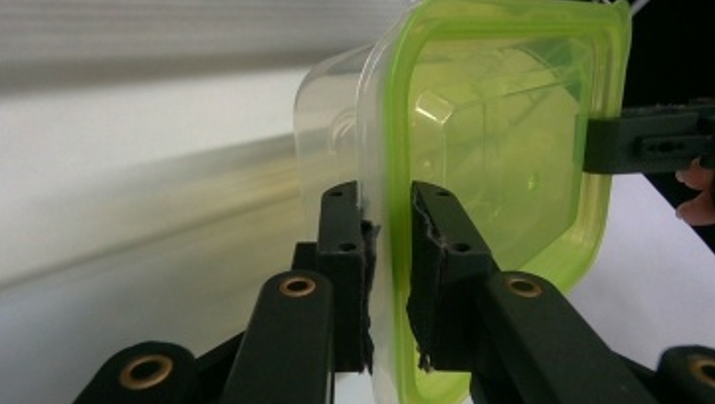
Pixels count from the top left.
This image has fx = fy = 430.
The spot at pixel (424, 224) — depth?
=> 91 millimetres.
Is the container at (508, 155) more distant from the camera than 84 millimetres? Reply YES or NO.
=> YES.
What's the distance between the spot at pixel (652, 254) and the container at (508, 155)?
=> 258 millimetres.
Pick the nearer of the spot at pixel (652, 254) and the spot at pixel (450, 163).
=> The spot at pixel (450, 163).
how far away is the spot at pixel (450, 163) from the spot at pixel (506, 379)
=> 117 millimetres.
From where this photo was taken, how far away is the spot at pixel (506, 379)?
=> 68 millimetres.
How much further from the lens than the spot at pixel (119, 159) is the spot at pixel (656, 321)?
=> 139 millimetres.
